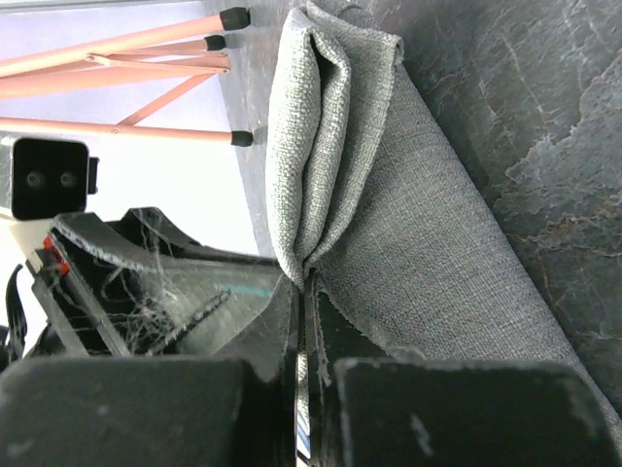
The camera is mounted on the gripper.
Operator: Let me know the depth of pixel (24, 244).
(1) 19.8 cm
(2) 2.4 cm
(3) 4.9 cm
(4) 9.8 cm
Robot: 1
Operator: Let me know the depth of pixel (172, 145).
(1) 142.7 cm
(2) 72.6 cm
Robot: 2
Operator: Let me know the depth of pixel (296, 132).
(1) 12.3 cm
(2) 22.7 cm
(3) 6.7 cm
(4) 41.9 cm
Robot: 1
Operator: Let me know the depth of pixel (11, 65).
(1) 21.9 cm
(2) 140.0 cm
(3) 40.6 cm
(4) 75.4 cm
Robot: 3
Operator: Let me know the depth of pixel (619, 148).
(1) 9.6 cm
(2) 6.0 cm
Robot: 1
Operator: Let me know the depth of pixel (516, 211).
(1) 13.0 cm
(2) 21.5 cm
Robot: 1
